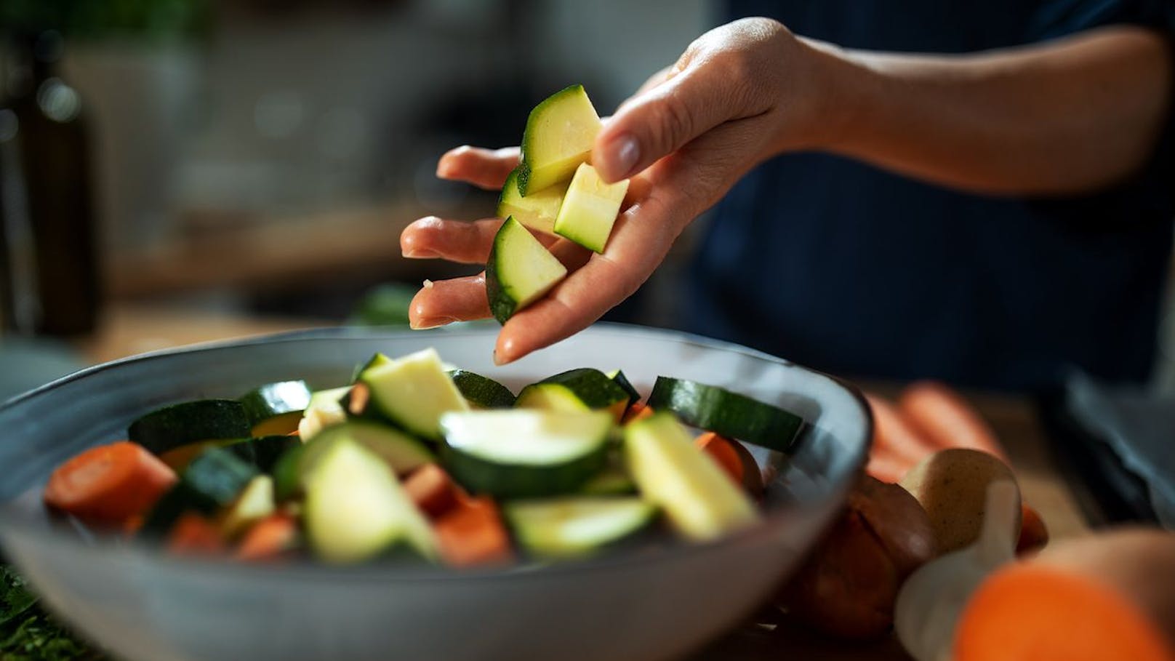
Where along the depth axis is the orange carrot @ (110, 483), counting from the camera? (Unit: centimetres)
Approx. 42.0cm
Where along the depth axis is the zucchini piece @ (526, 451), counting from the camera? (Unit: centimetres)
Approx. 40.6cm
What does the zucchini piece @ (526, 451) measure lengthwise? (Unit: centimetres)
Approx. 4.6cm
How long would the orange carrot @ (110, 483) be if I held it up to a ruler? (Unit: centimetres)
Approx. 3.9cm
